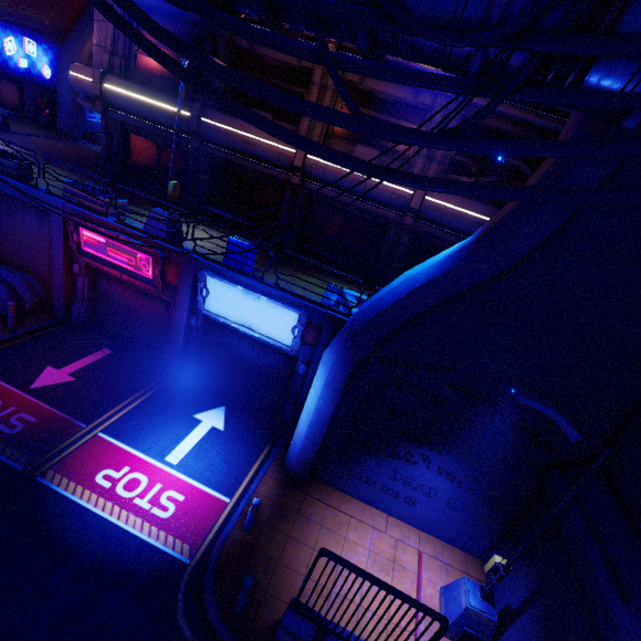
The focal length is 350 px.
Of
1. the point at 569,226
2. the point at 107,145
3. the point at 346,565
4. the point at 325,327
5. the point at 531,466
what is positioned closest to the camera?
the point at 346,565

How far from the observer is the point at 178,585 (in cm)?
770

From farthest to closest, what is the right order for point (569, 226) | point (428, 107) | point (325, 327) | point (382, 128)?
point (428, 107), point (325, 327), point (569, 226), point (382, 128)

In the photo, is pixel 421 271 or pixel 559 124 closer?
pixel 421 271

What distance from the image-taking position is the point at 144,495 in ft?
30.2

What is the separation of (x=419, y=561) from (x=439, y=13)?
1163 cm

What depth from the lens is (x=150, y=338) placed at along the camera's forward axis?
14386mm

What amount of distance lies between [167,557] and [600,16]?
11.6 metres

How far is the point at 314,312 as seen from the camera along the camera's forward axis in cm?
1090

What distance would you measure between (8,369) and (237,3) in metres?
12.4

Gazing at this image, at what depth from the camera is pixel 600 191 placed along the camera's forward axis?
4.00m

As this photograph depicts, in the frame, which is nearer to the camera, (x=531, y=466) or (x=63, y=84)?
(x=531, y=466)

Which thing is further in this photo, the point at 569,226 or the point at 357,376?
the point at 357,376

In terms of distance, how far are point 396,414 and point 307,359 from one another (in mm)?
3759

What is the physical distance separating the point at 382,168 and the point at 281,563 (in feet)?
29.3

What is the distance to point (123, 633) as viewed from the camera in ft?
22.2

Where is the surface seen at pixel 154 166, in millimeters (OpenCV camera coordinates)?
(-8380, -7782, 18001)

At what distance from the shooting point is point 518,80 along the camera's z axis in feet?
13.2

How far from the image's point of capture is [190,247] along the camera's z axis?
522 inches

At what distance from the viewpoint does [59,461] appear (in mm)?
9338

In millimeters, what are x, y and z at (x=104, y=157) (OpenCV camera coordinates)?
(-10950, -8272, 18138)

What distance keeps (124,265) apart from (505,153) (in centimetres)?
1214

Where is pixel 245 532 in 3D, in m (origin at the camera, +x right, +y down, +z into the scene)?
(-1.85, 5.30, 8.89)
